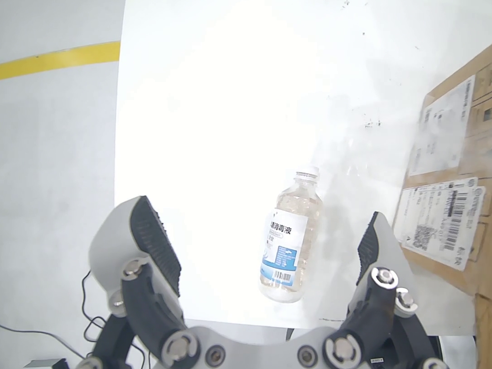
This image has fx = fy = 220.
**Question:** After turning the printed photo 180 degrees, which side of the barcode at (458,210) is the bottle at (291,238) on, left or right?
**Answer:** right

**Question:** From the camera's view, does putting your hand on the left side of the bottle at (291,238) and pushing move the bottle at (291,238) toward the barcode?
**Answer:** yes

